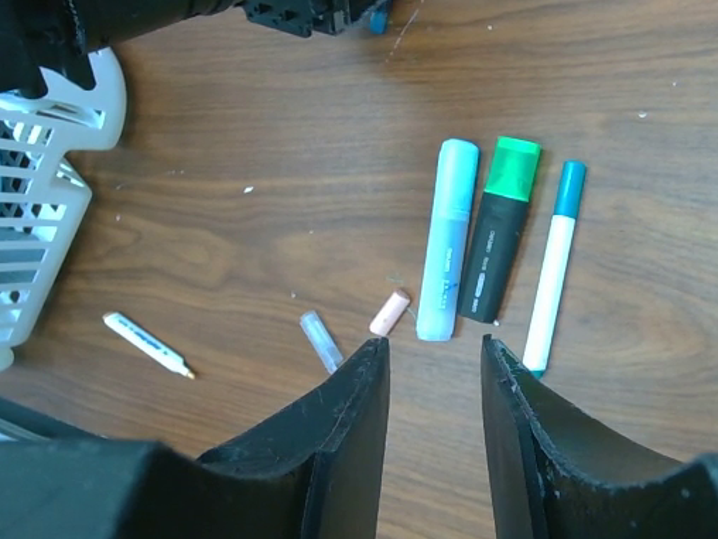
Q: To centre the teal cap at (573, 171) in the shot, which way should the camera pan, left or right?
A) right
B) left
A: A
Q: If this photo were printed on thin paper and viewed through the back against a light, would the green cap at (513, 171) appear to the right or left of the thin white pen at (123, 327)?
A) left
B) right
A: A
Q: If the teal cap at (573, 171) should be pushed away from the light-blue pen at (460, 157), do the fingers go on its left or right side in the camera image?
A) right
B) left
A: B
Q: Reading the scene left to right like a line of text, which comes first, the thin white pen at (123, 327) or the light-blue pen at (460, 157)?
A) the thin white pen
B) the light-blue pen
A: A
